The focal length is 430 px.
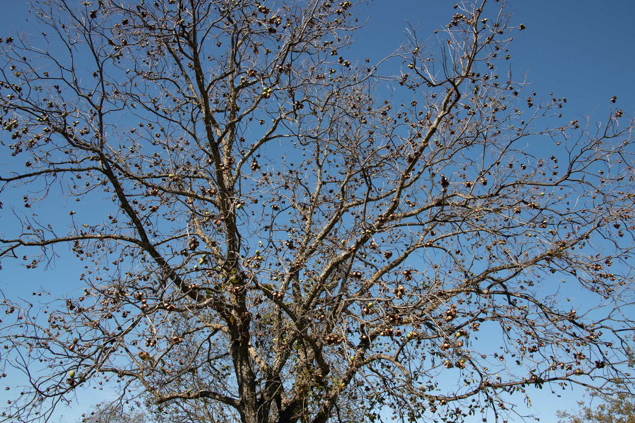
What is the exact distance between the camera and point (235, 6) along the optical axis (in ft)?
19.0

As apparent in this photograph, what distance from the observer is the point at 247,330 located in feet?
19.5

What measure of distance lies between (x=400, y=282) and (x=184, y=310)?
2.54m

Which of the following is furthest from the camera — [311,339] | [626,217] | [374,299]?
[626,217]

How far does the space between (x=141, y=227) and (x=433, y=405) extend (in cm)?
421

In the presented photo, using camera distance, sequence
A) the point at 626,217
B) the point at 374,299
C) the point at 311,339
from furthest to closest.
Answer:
the point at 626,217 → the point at 311,339 → the point at 374,299

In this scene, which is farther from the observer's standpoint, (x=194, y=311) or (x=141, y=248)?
(x=141, y=248)

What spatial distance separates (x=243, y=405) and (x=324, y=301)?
1963 millimetres

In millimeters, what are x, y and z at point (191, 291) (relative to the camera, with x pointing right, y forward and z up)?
(-1282, 4348, -817)

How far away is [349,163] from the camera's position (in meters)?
6.78

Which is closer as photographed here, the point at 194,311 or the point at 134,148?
the point at 194,311

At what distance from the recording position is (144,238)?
18.4 feet

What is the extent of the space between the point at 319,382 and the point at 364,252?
189cm

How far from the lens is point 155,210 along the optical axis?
17.1 feet

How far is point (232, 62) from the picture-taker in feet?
20.4

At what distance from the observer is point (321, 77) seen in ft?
21.8

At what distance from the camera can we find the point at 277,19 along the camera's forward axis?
547cm

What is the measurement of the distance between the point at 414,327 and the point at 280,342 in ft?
7.70

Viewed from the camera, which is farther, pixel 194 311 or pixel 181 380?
pixel 181 380

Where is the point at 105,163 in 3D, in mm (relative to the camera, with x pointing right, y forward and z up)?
(-2672, 5398, 606)

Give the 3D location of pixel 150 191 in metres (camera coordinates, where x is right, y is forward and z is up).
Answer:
(-2.01, 5.14, 0.24)

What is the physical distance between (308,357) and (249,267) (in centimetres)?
244

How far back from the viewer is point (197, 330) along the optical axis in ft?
20.8
